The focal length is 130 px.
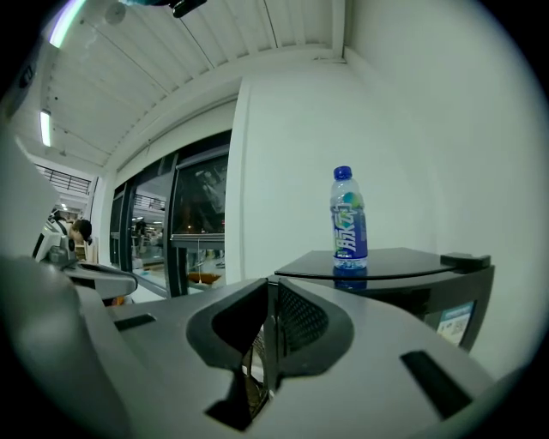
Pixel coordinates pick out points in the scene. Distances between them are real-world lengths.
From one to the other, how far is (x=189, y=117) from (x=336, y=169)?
1.95m

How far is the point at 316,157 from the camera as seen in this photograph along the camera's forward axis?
610 millimetres

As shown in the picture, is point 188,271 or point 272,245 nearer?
point 272,245

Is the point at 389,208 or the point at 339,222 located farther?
the point at 389,208

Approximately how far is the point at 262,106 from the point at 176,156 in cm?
119.3

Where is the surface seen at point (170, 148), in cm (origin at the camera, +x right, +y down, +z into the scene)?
(-132.8, -84.9, 124.9)

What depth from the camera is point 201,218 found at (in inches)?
43.51

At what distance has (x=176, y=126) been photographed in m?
1.30

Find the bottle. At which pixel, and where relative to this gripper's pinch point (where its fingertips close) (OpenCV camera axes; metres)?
(349, 222), offset (0.145, -0.041, 0.116)

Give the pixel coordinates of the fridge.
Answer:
(413,278)

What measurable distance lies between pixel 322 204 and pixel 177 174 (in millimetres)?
1544

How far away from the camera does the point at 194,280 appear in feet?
3.98

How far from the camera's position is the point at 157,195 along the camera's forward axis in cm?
142.0

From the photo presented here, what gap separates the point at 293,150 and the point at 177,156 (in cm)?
143.6

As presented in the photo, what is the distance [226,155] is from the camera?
1.10m

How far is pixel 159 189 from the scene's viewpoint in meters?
1.41

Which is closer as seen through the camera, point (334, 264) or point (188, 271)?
point (334, 264)

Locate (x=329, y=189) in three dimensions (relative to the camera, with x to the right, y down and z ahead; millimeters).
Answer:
(252, -127, 572)

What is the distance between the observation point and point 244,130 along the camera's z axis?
0.74 meters
